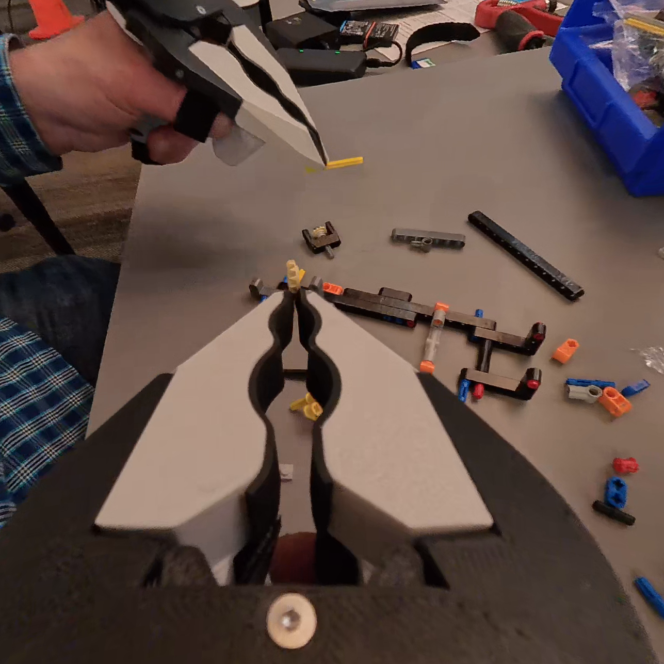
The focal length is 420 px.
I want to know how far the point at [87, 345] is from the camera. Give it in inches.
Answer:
13.0 inches
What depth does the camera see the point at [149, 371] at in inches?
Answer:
10.7 inches
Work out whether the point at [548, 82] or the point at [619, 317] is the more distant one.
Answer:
the point at [548, 82]
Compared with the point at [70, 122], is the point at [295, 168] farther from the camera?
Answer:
yes
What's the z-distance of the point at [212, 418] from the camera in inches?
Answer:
3.2 inches
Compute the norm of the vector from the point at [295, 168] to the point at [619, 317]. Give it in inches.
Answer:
11.5 inches
